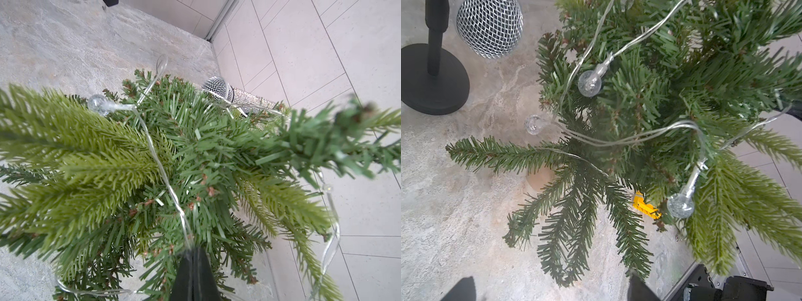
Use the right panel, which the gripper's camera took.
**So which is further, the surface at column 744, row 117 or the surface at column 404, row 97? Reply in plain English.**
That would be the surface at column 404, row 97.

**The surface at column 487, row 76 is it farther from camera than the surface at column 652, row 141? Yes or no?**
yes

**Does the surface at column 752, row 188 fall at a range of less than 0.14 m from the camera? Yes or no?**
no

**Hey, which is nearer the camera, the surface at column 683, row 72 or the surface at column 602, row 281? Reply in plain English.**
The surface at column 683, row 72 is the nearer one.

